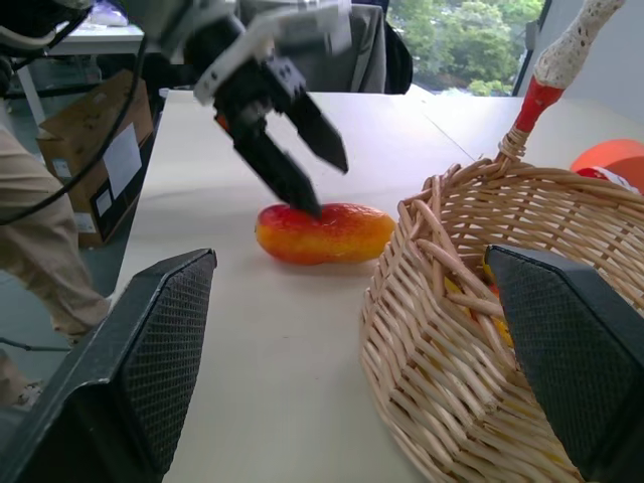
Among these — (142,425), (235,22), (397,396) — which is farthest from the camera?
(235,22)

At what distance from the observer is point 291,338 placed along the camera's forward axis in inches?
9.95

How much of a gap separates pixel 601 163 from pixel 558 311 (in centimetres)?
48.6

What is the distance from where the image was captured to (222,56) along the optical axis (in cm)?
24.3

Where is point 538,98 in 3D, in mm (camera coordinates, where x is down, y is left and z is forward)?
(-79, -122, 216)

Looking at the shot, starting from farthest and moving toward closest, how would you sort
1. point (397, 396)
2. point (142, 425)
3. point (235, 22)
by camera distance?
point (235, 22)
point (397, 396)
point (142, 425)

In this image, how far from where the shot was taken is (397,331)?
0.620 feet

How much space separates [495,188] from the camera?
26.0cm

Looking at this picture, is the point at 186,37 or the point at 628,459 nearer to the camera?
the point at 628,459

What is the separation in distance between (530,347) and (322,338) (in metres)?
0.18

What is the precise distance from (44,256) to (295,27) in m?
0.87

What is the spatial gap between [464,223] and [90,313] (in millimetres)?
952

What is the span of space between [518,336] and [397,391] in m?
0.11

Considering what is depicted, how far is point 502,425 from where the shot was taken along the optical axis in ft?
0.48

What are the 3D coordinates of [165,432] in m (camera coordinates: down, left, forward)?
(0.033, 0.026, 0.068)

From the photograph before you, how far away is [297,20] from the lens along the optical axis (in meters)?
0.23

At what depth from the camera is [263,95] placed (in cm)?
25.7

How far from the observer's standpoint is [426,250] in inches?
6.65

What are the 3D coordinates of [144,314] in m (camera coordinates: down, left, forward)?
(0.012, 0.028, 0.064)

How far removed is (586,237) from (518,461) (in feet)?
0.59

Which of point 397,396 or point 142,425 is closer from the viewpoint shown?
point 142,425

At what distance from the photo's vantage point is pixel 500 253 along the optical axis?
97mm
